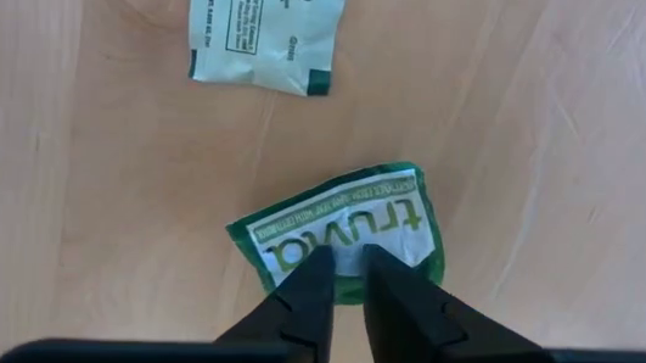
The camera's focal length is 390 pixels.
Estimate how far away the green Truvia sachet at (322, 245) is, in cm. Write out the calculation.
Physical size ≈ 5.0 cm
Opposite edges: (251, 264), (434, 217)
Apparent size = √((434 − 251)² + (264 − 217)²) = 189 px
Distance = focal length × physical size / apparent size = 390 × 5.0 / 189 = 10.3 cm
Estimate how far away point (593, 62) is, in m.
0.096
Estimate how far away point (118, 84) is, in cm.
9.4
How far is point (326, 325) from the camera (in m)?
0.074
